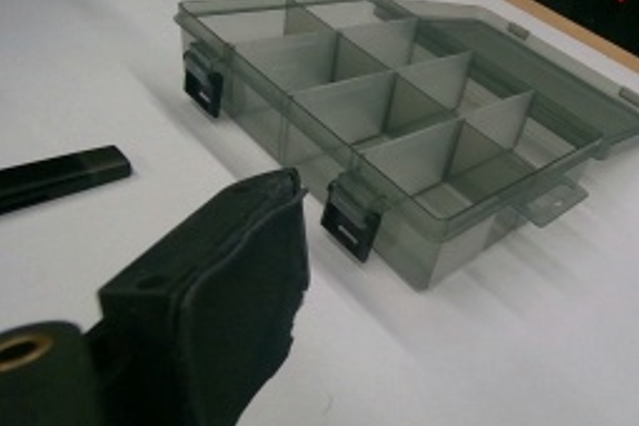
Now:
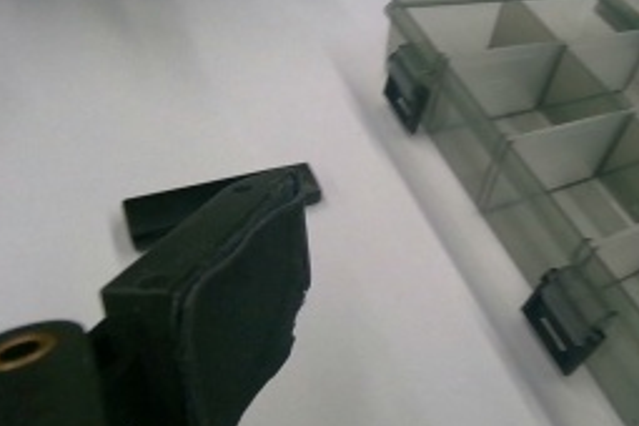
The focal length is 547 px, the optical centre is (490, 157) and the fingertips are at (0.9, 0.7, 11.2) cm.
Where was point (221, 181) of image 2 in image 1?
[22, 166]
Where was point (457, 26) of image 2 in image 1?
[247, 31]
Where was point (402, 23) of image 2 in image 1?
[191, 27]
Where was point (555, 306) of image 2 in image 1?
[341, 207]
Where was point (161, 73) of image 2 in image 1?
out of view
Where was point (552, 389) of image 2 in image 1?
[353, 275]
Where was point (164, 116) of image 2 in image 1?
out of view
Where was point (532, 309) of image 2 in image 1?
[330, 221]
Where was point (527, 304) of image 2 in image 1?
[324, 217]
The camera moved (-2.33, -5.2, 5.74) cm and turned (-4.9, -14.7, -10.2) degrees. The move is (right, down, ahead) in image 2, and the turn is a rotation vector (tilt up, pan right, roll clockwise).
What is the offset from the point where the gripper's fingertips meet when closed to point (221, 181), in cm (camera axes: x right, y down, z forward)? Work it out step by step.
Same point in image 1: (22, 166)
Lens distortion: small
Without the rotation = (22, 166) rotated by (4.9, 14.7, 10.2) degrees = (231, 62)
Disparity in y = 62 - 181 = -119 px
Pixels from centre = 62 - 157 = -95 px
Depth = (focal length * move down - pixels from centre * move ahead) / disparity = (547 * (-5.2) - (-95) * 5.74) / (-119) = (-2844.4 - (-545.3)) / (-119) = -2299.1 / (-119) = 19.3 cm
Right of the camera = (x - centre x) * depth / focal length = (221 - 490) * 19.3 / 547 = -9.5 cm
Down from the camera = (y - centre y) * depth / focal length = (181 - 157) * 19.3 / 547 = 0.8 cm
From the fingertips = (right, down, depth) - fingertips = (-9.5, 0.8, 19.3) - (0.9, 0.7, 11.2) = (-10.4, 0.1, 8.1) cm
Would the fingertips close on that exact spot? no
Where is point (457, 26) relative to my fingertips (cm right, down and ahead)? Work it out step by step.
Same point in image 1: (247, 31)
Lens distortion: small
Without the rotation = (247, 31) rotated by (4.9, 14.7, 10.2) degrees = (425, -36)
Disparity in y = -36 - 26 = -62 px
Pixels from centre = -36 - 157 = -193 px
Depth = (focal length * move down - pixels from centre * move ahead) / disparity = (547 * (-5.2) - (-193) * 5.74) / (-62) = (-2844.4 - (-1107.82)) / (-62) = -1736.58 / (-62) = 28.0 cm
Right of the camera = (x - centre x) * depth / focal length = (457 - 490) * 28.0 / 547 = -1.7 cm
Down from the camera = (y - centre y) * depth / focal length = (26 - 157) * 28.0 / 547 = -6.7 cm
From the fingertips = (right, down, depth) - fingertips = (-1.7, -6.7, 28.0) - (0.9, 0.7, 11.2) = (-2.6, -7.4, 16.8) cm
Would the fingertips close on that exact spot? no
